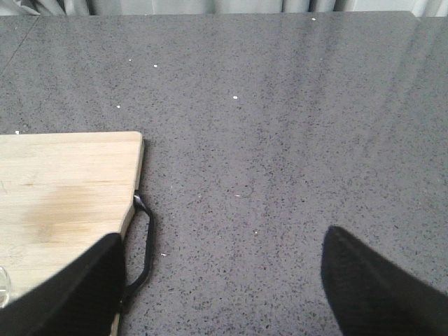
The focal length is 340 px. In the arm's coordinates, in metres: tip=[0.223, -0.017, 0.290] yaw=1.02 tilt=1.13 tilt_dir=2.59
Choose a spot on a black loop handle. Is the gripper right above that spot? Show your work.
Black loop handle: at (143, 245)
Going straight down, the gripper lands: below the picture
Error right in the picture ≈ -0.078 m
Error up in the picture ≈ 0.107 m
Picture right, in the arm's axes = (cos(yaw), sin(yaw)) = (cos(1.02), sin(1.02)) = (0.523, 0.852)
Picture up, in the arm's axes = (-sin(yaw), cos(yaw)) = (-0.852, 0.523)
Move = error right · picture right + error up · picture up = -0.078 · (0.523, 0.852) + 0.107 · (-0.852, 0.523) = (-0.132, -0.010) m
Goal = tip + move = (0.223, -0.017) + (-0.132, -0.010) = (0.091, -0.027) m
Length of the move = √((-0.132)² + (-0.010)²) = 0.132 m
Lined up (within 0.02 m)? 0.132 ≥ 0.02, so no
